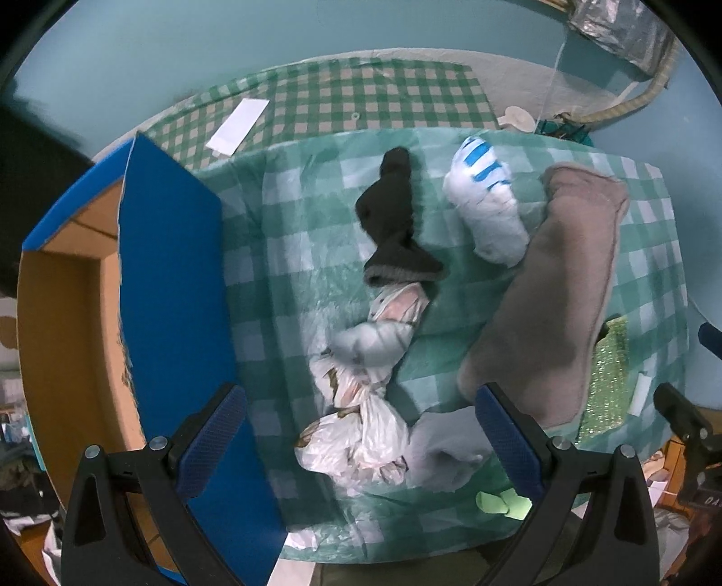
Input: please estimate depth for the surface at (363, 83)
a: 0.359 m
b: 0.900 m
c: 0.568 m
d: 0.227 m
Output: c: 0.568 m
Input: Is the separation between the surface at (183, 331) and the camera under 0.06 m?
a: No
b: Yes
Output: a: No
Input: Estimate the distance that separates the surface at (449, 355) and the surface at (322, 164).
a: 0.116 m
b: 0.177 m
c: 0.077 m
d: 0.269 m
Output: b: 0.177 m
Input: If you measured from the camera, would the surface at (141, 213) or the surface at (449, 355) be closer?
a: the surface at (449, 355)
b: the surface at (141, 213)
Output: b: the surface at (141, 213)
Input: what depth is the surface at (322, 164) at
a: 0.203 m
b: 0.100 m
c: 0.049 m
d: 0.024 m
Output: a: 0.203 m
